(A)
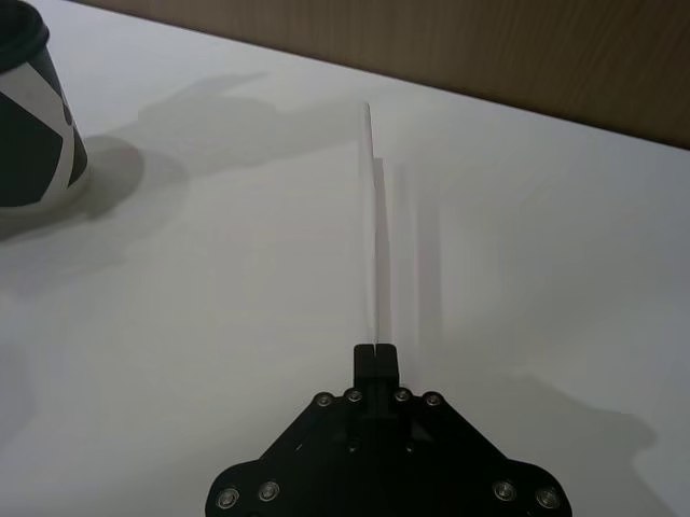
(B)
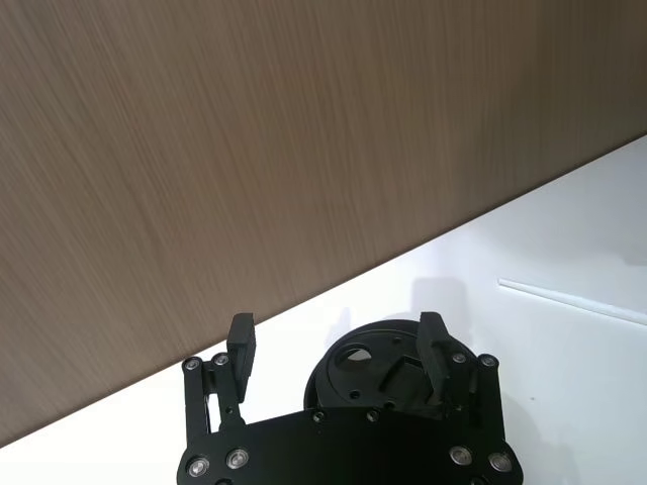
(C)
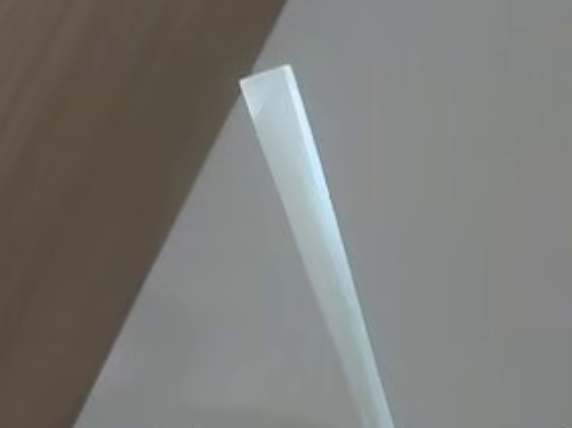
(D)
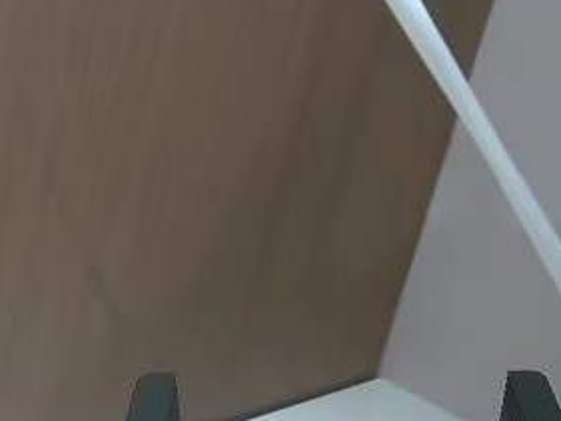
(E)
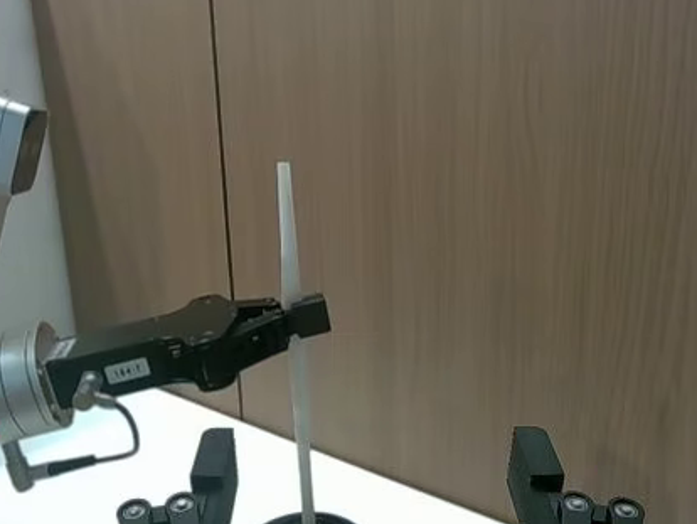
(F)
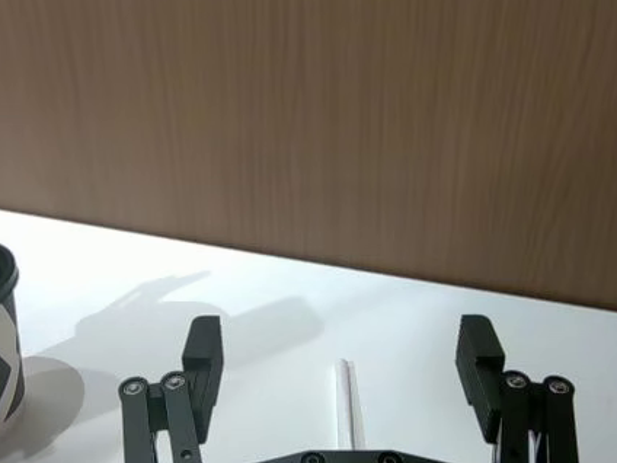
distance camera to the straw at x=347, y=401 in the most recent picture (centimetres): 34.3
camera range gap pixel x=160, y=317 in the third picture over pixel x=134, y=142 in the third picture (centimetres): 12.1
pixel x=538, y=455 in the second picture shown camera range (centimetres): 24.0
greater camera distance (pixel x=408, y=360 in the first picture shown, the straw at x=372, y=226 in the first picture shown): straw at x=372, y=226 in the first picture shown
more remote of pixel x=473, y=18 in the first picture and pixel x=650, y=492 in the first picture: pixel x=473, y=18 in the first picture
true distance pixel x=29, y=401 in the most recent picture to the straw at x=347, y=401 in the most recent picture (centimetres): 19.0
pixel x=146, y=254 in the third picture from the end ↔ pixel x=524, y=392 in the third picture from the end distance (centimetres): 40.5
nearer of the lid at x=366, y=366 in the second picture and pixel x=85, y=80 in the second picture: lid at x=366, y=366 in the second picture
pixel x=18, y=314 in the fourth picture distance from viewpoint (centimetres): 48.0
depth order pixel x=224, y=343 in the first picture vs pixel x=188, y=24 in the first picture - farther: pixel x=188, y=24 in the first picture
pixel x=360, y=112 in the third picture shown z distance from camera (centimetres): 76.1
